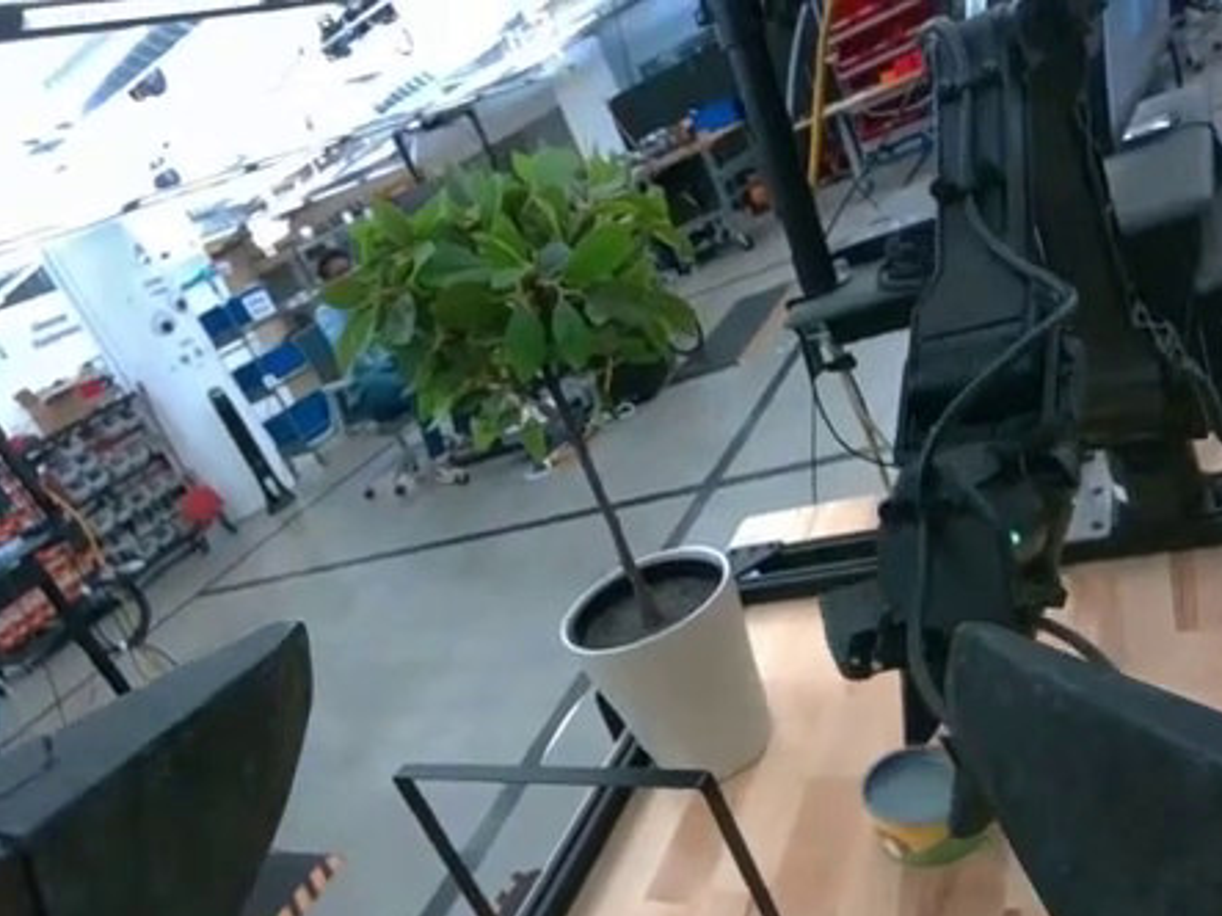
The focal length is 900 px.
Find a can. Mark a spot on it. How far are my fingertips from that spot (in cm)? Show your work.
Where the fingertips would meet: at (637, 661), depth ≈ 11.0 cm
Can: at (911, 776), depth ≈ 53.8 cm
Forward = object depth − fingertip depth = 53.8 − 11.0 = 42.8 cm
Right of the fingertips ≈ 20.6 cm
Down from the fingertips ≈ 14.5 cm
Distance = √(forward² + right² + down²) = √(42.8² + 20.6² + 14.5²) = 49.7 cm
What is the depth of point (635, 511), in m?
3.85
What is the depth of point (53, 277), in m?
5.37
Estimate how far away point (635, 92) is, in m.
5.66
